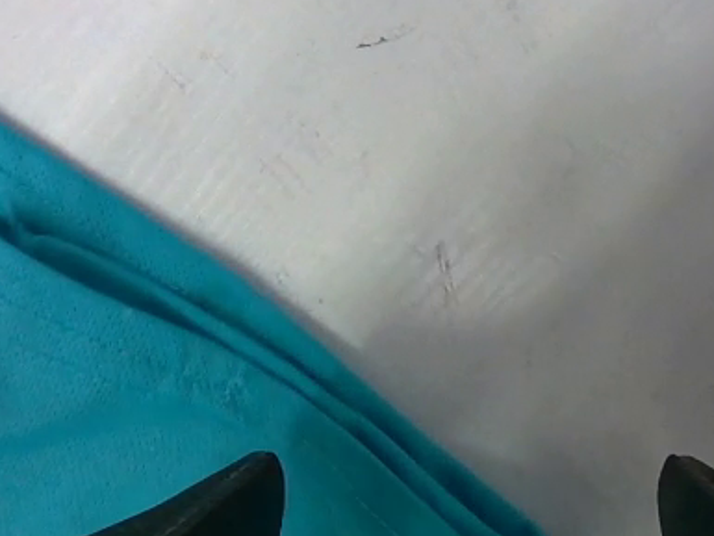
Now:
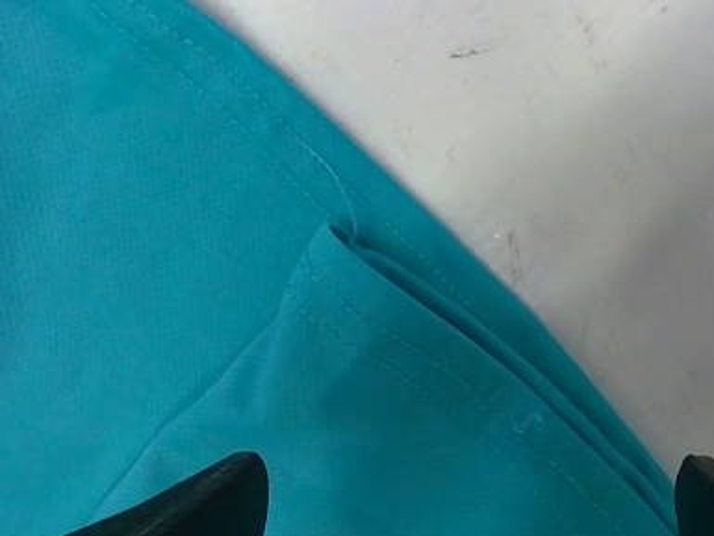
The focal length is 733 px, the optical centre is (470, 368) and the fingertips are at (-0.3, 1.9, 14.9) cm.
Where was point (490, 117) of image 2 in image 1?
[407, 114]
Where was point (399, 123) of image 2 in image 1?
[305, 126]
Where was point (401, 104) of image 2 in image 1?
[305, 105]
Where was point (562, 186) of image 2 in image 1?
[495, 188]
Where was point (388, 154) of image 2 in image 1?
[292, 162]
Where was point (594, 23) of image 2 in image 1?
out of view
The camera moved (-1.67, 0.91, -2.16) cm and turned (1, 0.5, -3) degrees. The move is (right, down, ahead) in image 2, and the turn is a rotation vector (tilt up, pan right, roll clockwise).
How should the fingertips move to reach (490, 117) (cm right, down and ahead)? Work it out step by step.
Match in image 1: (407, 114)
Lens distortion: small
Corrected for the turn = (407, 114) rotated by (-1, -0.5, 3) degrees = (414, 125)
Disparity in x = 414 - 490 = -76 px
Pixels from centre = 414 - 470 = -56 px
Depth = (focal length × move right - pixels from centre × move ahead) / disparity = (733 × (-1.67) - (-56) × (-2.16)) / (-76) = (-1224.11 - 120.96) / (-76) = -1345.07 / (-76) = 17.7 cm
Right of the camera = (x - centre x) × depth / focal length = (490 - 470) × 17.7 / 733 = 0.5 cm
Down from the camera = (y - centre y) × depth / focal length = (117 - 368) × 17.7 / 733 = -6.1 cm
From the fingertips = (right, down, depth) - fingertips = (0.5, -6.1, 17.7) - (-0.3, 1.9, 14.9) = (0.8, -8.0, 2.8) cm
Would closing now pinch that exact spot? no
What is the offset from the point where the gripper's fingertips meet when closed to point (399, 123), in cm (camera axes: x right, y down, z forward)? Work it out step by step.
Match in image 1: (305, 126)
Lens distortion: small
Corrected for the turn = (305, 126) rotated by (-1, -0.5, 3) degrees = (312, 131)
Disparity in x = 312 - 399 = -87 px
Pixels from centre = 312 - 470 = -158 px
Depth = (focal length × move right - pixels from centre × move ahead) / disparity = (733 × (-1.67) - (-158) × (-2.16)) / (-87) = (-1224.11 - 341.28) / (-87) = -1565.39 / (-87) = 18.0 cm
Right of the camera = (x - centre x) × depth / focal length = (399 - 470) × 18.0 / 733 = -1.7 cm
Down from the camera = (y - centre y) × depth / focal length = (123 - 368) × 18.0 / 733 = -6.0 cm
From the fingertips = (right, down, depth) - fingertips = (-1.7, -6.0, 18.0) - (-0.3, 1.9, 14.9) = (-1.4, -7.9, 3.1) cm
Would closing now pinch that exact spot? no
